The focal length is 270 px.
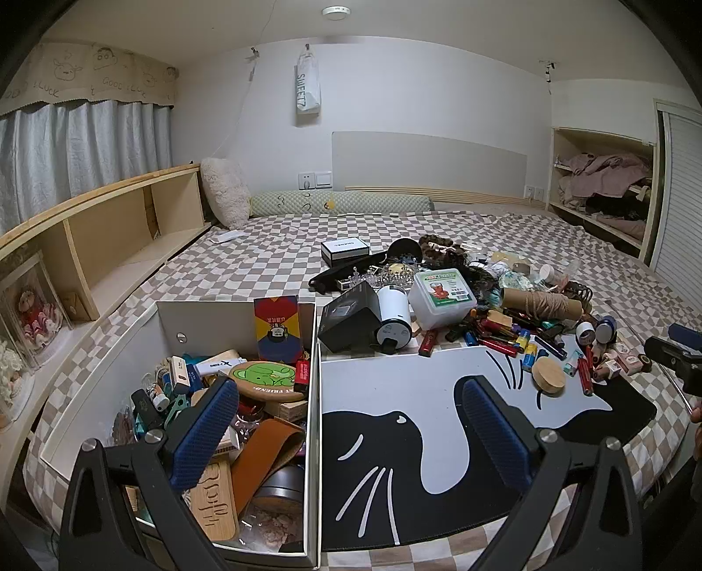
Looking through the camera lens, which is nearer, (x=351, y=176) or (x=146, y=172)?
(x=146, y=172)

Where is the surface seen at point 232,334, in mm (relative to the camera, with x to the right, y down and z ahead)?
(-173, 49, 376)

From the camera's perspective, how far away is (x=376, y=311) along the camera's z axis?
43.5 centimetres

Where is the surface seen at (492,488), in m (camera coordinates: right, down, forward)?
(0.160, 0.209, 0.215)

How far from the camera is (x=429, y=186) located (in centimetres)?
131.6

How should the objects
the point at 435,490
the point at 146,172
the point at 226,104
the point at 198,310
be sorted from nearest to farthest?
the point at 435,490 < the point at 198,310 < the point at 146,172 < the point at 226,104

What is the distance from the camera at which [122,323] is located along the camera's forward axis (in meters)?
0.46

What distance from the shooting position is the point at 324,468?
26.5 centimetres

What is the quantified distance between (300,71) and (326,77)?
140 millimetres

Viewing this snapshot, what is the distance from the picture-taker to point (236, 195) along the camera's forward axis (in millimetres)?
1027

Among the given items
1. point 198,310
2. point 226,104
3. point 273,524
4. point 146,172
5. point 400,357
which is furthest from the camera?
point 226,104

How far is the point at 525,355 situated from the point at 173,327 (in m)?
0.60

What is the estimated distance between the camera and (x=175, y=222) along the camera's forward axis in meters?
0.97

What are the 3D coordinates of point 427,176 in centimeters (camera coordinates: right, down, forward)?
(42.0, -66.7, 128.7)

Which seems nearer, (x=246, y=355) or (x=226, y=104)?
(x=246, y=355)

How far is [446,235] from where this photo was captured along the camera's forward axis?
0.98 meters

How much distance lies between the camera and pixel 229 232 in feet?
3.19

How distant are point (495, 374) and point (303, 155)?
1.27 meters

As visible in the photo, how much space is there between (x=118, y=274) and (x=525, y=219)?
1.83 m

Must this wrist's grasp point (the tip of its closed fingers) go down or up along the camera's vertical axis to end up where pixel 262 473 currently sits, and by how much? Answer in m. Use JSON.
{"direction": "down", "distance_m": 0.107}

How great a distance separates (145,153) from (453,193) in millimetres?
1597

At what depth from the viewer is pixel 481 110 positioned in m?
1.08

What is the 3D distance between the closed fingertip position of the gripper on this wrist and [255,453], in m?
0.14

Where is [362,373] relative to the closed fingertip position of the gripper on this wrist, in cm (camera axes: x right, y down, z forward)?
(2.2, 7.6, 27.4)

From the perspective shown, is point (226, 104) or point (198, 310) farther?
point (226, 104)

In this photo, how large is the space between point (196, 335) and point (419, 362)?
1.181 ft

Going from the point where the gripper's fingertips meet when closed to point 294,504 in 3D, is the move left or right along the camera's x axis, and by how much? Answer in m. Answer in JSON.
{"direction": "left", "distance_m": 0.045}
